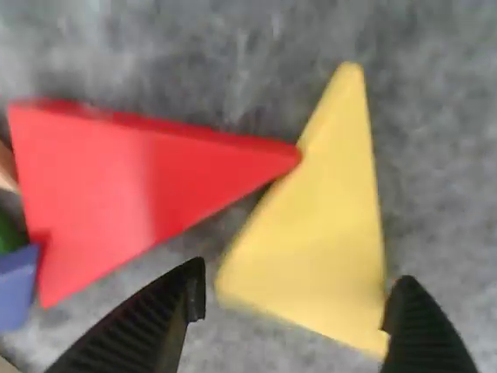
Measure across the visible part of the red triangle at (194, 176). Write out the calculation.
Actual span: about 7.2 cm
Endpoints: (24, 206), (299, 158)
Apparent span = sqrt((299 - 24)^2 + (206 - 158)^2) = 279 px
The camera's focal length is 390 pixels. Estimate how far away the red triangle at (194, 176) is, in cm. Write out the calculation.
Distance = focal length * actual span / apparent span = 390 * 7.2 / 279 = 10.1 cm
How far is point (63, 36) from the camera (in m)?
0.090
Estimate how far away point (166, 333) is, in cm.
9.4
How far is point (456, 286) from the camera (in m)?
0.124
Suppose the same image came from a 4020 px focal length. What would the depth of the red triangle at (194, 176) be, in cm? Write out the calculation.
Distance = focal length * actual span / apparent span = 4020 * 7.2 / 279 = 103.7 cm
